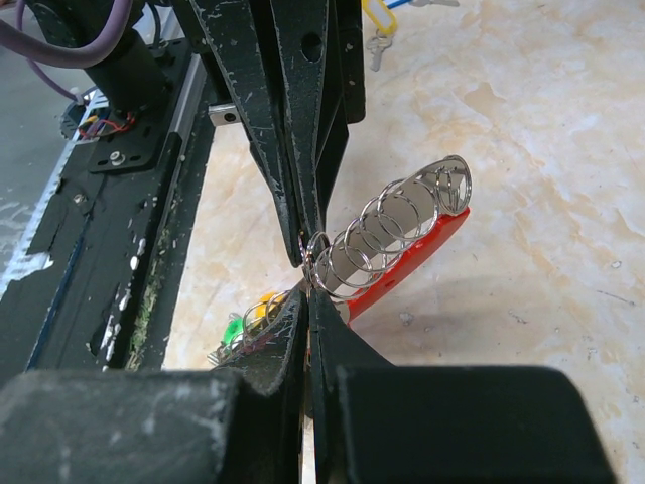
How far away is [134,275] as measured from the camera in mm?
310

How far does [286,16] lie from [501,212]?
0.656ft

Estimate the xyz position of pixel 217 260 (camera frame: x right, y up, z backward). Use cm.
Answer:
(-8.0, -1.2, -30.0)

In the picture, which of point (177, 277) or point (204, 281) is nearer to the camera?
point (204, 281)

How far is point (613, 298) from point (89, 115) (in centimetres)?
51.4

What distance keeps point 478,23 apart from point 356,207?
236mm

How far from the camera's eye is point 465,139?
308 millimetres

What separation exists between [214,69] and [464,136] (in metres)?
0.209

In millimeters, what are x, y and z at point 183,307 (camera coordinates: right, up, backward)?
(-100, -45, -286)

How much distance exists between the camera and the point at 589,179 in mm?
267

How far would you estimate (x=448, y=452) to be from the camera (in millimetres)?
38

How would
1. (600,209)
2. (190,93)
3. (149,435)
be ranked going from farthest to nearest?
(190,93) → (600,209) → (149,435)

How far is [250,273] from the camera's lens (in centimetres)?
28.8

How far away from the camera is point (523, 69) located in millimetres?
333

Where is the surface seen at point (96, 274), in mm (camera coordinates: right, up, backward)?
(-183, -24, -316)

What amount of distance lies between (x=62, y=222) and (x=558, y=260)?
39.4cm

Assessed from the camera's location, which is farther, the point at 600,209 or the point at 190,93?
the point at 190,93

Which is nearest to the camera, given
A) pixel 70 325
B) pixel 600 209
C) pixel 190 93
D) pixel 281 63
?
pixel 281 63

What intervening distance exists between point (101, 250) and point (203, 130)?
159 mm

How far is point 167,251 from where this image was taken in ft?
1.106

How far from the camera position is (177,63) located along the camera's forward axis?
1.421 ft

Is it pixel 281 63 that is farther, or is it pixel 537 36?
pixel 537 36

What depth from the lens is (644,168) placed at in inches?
10.34
